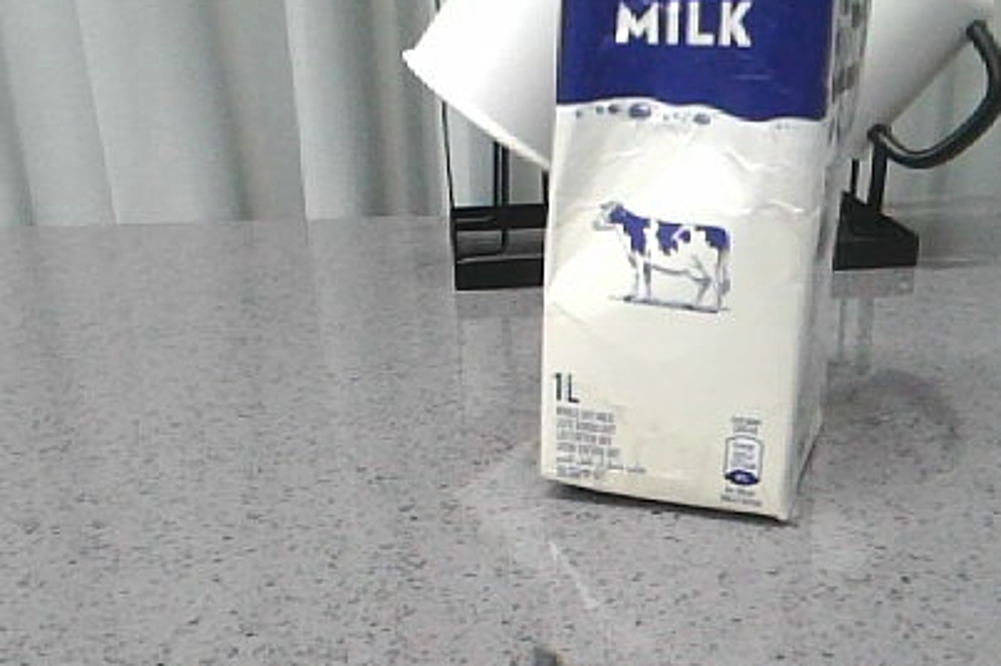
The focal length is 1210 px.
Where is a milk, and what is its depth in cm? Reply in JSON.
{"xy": [706, 78], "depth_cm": 30.1}
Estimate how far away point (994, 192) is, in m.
0.75
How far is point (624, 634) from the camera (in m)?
0.29
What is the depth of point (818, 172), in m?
0.30
